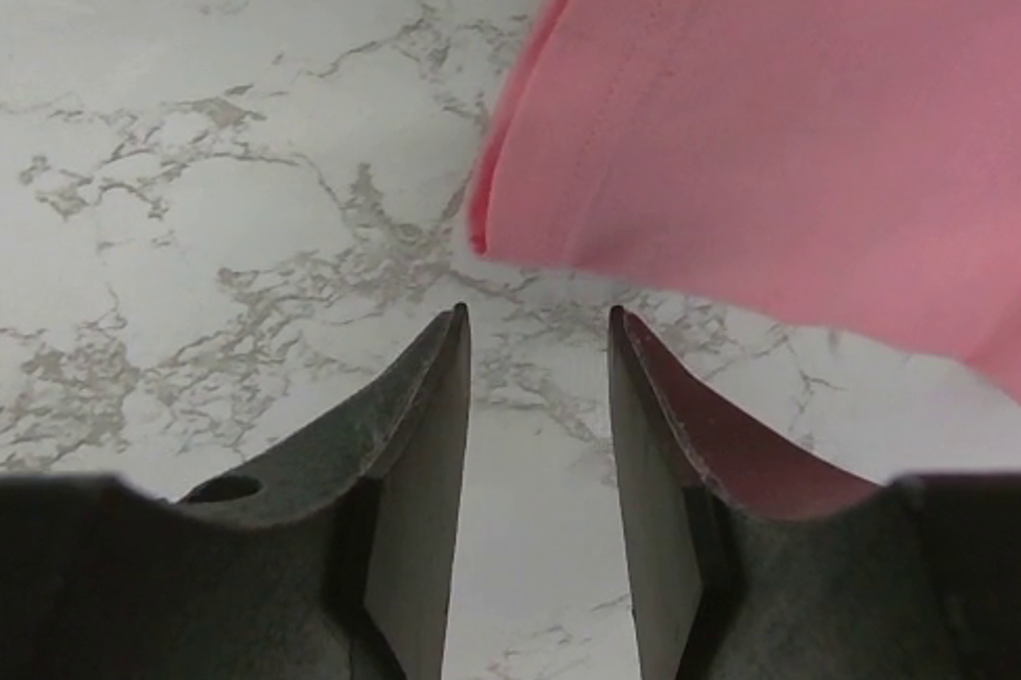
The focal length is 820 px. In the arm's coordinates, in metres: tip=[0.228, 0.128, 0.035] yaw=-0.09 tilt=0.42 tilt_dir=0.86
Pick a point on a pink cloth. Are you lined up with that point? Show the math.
Pink cloth: pixel (869, 72)
Going straight down, the gripper lands at: (504, 257)
Offset right in the image ~ 0.077 m
Offset up in the image ~ 0.034 m
Image right, in the arm's axes = (cos(yaw), sin(yaw)) = (cos(-0.09), sin(-0.09)) = (0.996, -0.090)
Image up, in the arm's axes = (-sin(yaw), cos(yaw)) = (0.090, 0.996)
Move = offset right * image right + offset up * image up = 0.077 * (0.996, -0.090) + 0.034 * (0.090, 0.996) = (0.080, 0.027) m
Goal = tip + move = (0.228, 0.128) + (0.080, 0.027) = (0.308, 0.155) m
Distance to move = sqrt(0.080**2 + 0.027**2) = 0.084 m
Lined up (within 0.02 m)? 0.084 >= 0.02, so no
